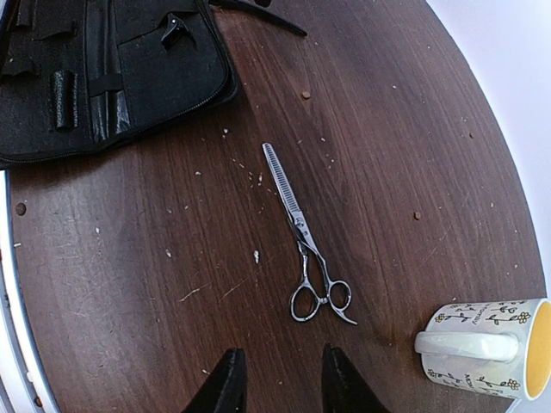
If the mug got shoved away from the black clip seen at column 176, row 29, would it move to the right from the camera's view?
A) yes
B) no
A

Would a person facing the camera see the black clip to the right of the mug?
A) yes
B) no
A

